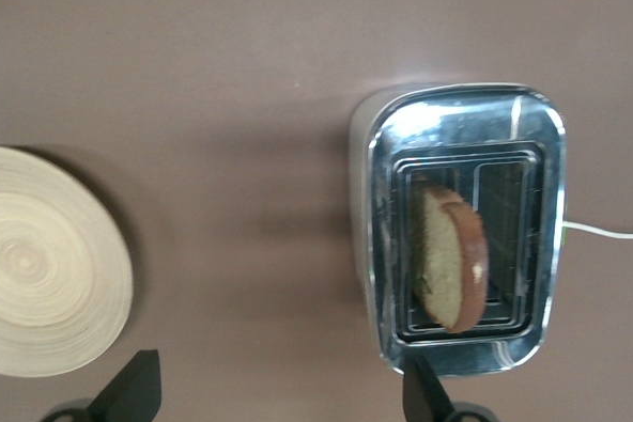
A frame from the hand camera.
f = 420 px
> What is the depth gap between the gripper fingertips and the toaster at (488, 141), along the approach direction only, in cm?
Along where the gripper points, the separation between its tips and the toaster at (488, 141) is 15.0 cm.
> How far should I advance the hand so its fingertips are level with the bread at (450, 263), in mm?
The fingertips would draw even with the bread at (450, 263) after a forward move of 131 mm.
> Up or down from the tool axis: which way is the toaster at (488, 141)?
In gripper coordinates, pointing straight at the toaster at (488, 141) requires the gripper to move up.
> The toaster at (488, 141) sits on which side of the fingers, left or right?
To bring the tool in line with the toaster at (488, 141), nudge it right.
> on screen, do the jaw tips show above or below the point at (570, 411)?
The jaw tips appear above the point at (570, 411) in the camera image.
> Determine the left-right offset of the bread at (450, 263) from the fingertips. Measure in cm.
Lining my fingers up with the bread at (450, 263) takes a sideways move of 10.9 cm right.
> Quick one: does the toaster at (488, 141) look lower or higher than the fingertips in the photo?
In the photo, the toaster at (488, 141) appears higher than the fingertips.
